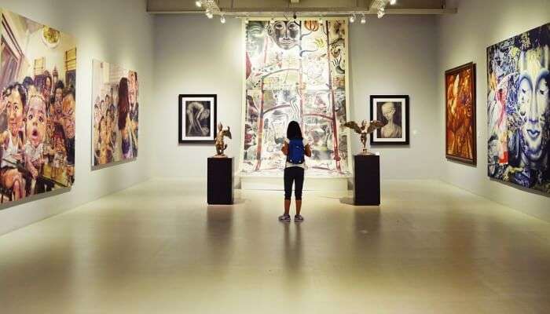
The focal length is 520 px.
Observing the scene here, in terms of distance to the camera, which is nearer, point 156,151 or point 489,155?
point 489,155

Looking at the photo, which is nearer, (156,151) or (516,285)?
(516,285)

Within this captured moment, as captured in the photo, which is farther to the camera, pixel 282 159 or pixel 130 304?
pixel 282 159

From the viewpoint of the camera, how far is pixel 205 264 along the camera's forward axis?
724 centimetres

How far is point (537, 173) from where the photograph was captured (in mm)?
10945

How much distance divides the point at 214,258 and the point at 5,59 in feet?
17.4

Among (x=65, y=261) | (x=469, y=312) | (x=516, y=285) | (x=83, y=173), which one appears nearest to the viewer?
(x=469, y=312)

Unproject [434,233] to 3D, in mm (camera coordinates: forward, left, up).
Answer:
(9445, -2931, -1404)

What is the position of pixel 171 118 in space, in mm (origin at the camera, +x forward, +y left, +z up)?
(19844, 3979, 1467)

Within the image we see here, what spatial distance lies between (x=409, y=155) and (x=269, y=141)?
17.7 ft

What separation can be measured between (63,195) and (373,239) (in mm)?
7132

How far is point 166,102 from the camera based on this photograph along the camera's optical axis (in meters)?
19.8

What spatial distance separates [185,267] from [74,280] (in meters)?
1.43

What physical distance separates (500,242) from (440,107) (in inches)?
437

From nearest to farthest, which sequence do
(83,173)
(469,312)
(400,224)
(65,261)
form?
(469,312) < (65,261) < (400,224) < (83,173)

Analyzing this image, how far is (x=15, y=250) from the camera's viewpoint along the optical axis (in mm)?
8023

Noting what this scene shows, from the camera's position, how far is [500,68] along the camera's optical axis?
1290 cm

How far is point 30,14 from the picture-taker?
10.1 metres

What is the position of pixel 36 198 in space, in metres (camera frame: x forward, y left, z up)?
(10.45, 4.83, -0.84)

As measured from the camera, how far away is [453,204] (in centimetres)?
1309

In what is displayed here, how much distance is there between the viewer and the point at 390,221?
1066 cm

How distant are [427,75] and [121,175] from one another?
460 inches

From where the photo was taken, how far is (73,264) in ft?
23.6
